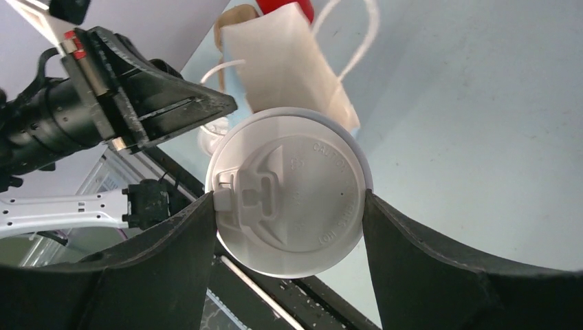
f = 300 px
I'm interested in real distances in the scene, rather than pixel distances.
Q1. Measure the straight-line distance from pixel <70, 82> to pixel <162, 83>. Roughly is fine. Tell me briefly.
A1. Roughly 7 cm in a straight line.

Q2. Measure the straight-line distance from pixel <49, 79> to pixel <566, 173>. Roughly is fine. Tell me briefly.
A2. Roughly 66 cm in a straight line.

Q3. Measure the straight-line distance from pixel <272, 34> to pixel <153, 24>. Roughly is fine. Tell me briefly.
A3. Roughly 56 cm in a straight line.

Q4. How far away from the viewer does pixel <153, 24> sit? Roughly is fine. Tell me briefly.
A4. That's 71 cm.

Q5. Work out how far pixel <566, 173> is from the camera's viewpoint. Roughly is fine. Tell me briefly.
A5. Around 45 cm.

